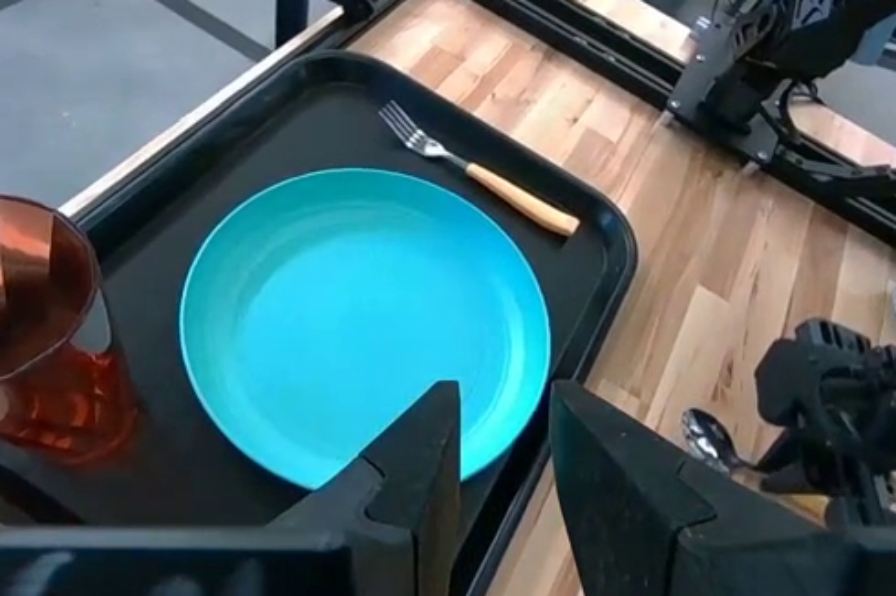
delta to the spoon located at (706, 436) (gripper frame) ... right 18.1 centimeters, then down 19.4 centimeters, then forward 29.9 centimeters
